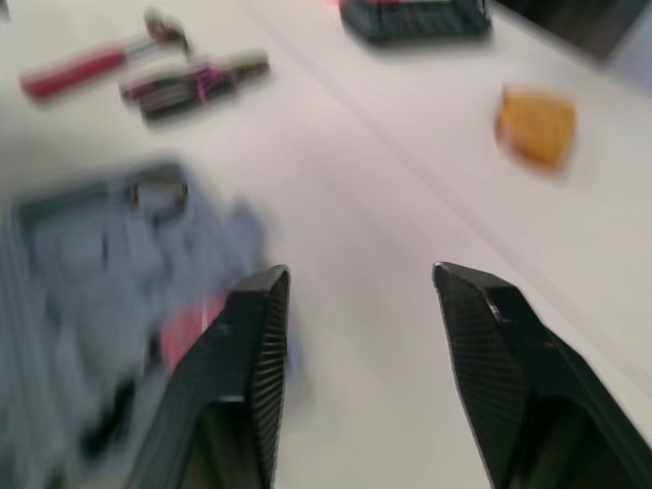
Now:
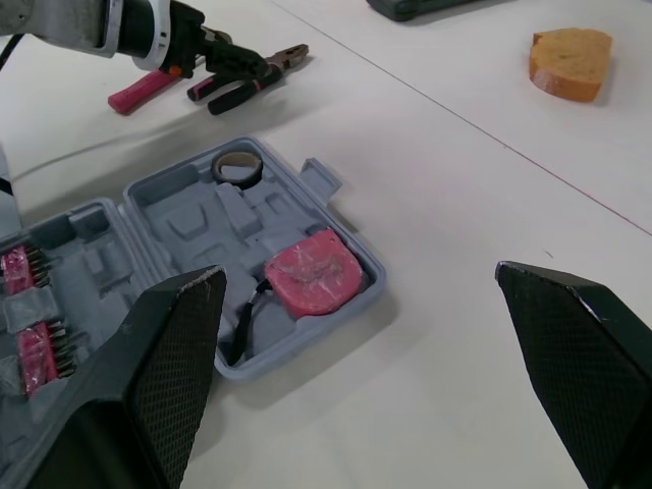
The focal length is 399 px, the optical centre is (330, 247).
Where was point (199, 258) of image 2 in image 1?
[84, 304]
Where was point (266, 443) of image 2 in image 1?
out of view
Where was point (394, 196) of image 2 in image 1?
[329, 253]
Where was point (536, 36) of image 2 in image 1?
[504, 92]
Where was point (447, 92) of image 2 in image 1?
[407, 137]
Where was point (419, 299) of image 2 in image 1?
[334, 388]
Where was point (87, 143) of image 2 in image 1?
out of view
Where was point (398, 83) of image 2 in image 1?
[358, 118]
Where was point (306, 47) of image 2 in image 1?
[265, 60]
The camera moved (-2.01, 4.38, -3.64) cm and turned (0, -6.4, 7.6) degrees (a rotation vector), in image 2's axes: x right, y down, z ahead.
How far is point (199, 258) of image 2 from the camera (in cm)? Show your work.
Match in image 1: (84, 304)
Lens distortion: small
Corrected for the turn = (84, 304) rotated by (0, 6.4, -7.6) degrees = (151, 328)
Disparity in y = 328 − 258 = 70 px
Pixels from centre = 328 − 247 = 81 px
Depth = (focal length × move down − pixels from centre × move ahead) / disparity = (399 × 4.38 − 81 × (-3.64)) / 70 = (1747.62 − (-294.84)) / 70 = 2042.46 / 70 = 29.2 cm
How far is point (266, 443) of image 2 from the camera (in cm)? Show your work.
Match in image 1: out of view, so can't triangulate
Depth by eye ≈ 21.1 cm
